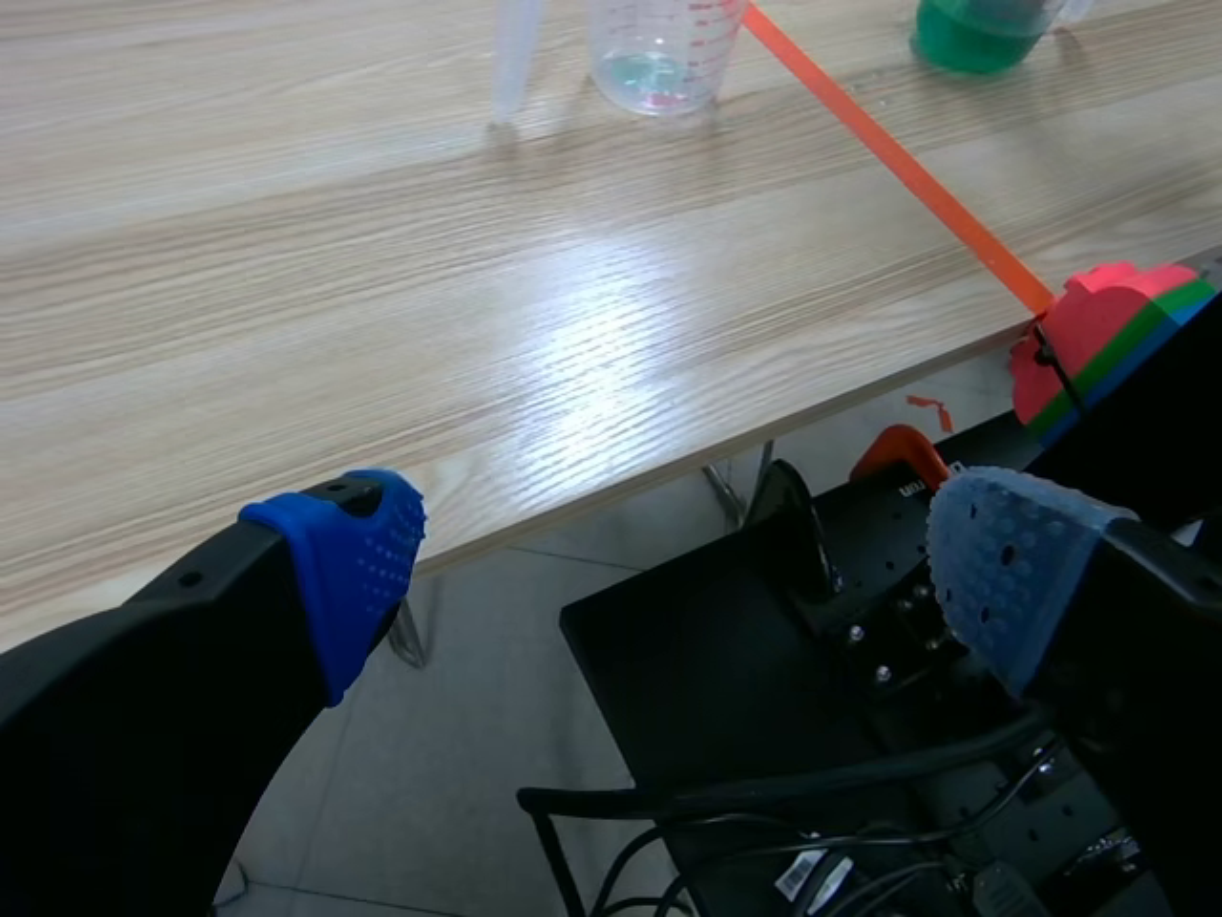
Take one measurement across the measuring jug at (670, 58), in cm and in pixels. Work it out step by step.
Physical size ≈ 7.2 cm
Opposite edges: (590, 58), (728, 58)
Apparent size = 728 − 590 = 138 px
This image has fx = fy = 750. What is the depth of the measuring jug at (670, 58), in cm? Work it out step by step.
Distance from the camera = focal length × physical size ÷ apparent size = 750 × 7.2 ÷ 138 = 39.1 cm
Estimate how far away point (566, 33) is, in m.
0.441
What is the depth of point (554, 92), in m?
0.410
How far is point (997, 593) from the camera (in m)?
0.103
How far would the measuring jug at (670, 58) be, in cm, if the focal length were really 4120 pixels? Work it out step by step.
Distance from the camera = focal length × physical size ÷ apparent size = 4120 × 7.2 ÷ 138 = 215.0 cm
